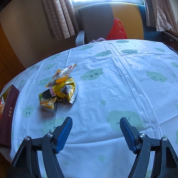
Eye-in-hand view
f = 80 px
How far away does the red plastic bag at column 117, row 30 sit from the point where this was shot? The red plastic bag at column 117, row 30 is at a depth of 507 millimetres.
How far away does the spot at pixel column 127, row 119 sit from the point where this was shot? The spot at pixel column 127, row 119 is at a depth of 131 millimetres.
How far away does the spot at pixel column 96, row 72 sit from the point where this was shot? The spot at pixel column 96, row 72 is at a depth of 239 millimetres.
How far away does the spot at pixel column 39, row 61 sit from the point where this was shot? The spot at pixel column 39, row 61 is at a depth of 1390 millimetres.
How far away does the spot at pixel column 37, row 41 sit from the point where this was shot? The spot at pixel column 37, row 41 is at a depth of 1090 millimetres.
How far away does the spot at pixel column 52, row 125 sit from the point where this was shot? The spot at pixel column 52, row 125 is at a depth of 159 millimetres.
